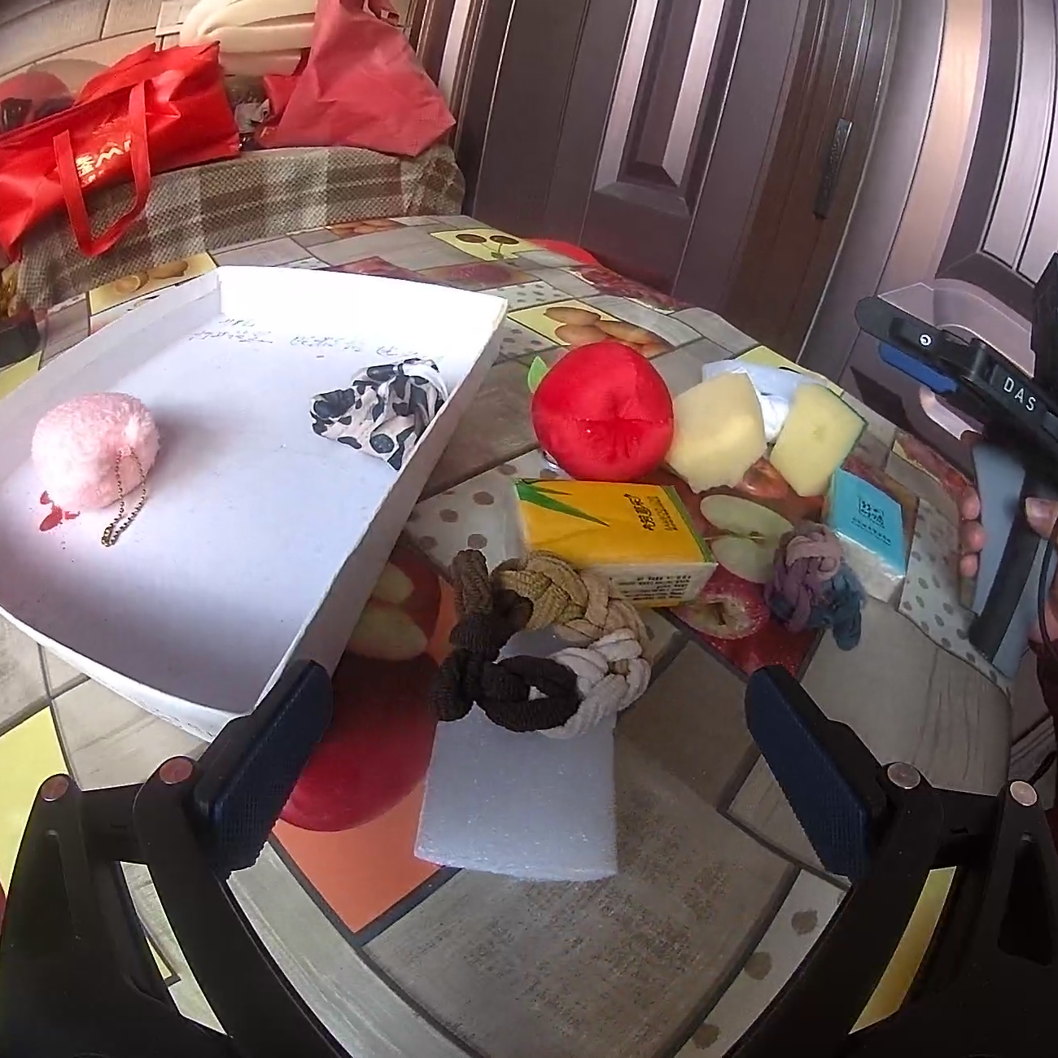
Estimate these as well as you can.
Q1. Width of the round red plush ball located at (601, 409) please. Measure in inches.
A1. 2.6

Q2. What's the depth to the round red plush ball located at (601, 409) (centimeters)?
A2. 21.3

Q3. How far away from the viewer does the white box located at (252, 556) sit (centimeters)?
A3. 16.9

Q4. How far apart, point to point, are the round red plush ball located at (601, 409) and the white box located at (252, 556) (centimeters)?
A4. 15.6

